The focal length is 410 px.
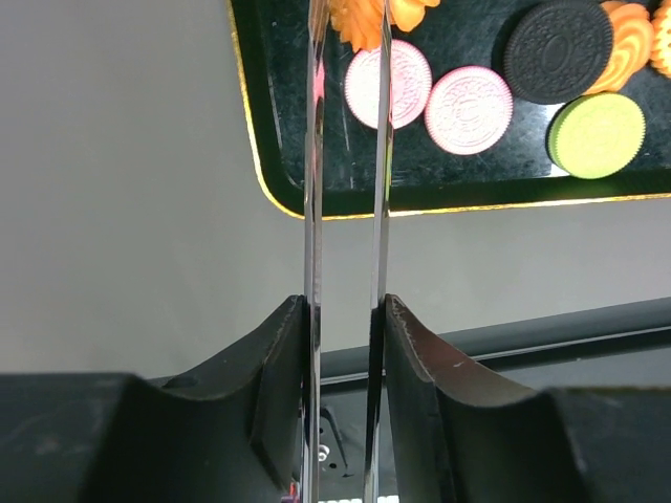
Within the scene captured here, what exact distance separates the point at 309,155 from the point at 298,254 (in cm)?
6.7

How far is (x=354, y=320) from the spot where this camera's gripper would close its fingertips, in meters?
0.145

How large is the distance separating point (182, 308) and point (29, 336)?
5.31 inches

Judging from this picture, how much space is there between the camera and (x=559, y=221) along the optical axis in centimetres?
24.9

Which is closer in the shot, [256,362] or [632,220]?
[256,362]

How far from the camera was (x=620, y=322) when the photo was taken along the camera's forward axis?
0.275 meters

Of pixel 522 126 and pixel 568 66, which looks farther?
pixel 522 126

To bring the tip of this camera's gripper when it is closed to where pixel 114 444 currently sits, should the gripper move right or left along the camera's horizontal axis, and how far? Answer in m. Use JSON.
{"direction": "left", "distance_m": 0.018}

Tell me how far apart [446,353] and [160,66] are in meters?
0.226

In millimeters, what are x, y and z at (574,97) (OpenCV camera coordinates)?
(113, -75, 196)

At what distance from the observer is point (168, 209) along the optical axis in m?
0.265

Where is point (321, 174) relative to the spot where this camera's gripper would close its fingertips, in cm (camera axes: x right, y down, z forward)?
(-1.3, -6.5, 9.6)

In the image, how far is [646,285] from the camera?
262mm

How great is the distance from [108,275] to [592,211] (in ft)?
1.061

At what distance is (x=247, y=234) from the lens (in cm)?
26.9

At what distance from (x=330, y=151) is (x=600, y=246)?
6.98 inches

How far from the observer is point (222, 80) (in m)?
0.230

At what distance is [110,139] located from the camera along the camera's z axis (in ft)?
0.816

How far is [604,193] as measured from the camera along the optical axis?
0.220m

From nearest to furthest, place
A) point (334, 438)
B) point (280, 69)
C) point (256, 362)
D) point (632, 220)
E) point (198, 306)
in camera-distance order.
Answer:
point (256, 362) < point (280, 69) < point (632, 220) < point (198, 306) < point (334, 438)

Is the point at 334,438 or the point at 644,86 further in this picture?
the point at 334,438

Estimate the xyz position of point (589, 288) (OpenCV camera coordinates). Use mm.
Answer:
(163, 24, 266)

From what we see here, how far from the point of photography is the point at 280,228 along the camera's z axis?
0.266m

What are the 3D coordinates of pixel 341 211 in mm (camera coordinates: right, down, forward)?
(0, -24, 238)

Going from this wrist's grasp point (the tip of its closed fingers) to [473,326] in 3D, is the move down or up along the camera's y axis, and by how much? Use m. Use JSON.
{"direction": "down", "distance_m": 0.033}

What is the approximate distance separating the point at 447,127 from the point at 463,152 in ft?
0.056

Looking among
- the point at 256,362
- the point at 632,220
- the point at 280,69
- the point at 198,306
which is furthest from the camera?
the point at 198,306
